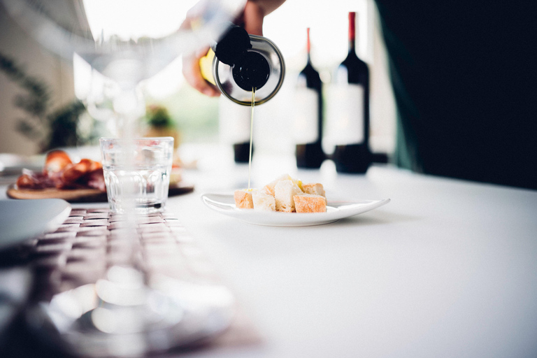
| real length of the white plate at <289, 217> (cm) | 19.2 |
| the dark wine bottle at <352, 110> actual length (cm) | 33.3 |
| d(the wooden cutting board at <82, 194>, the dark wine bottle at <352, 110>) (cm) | 53.5 |
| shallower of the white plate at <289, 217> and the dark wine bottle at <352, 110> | white plate |
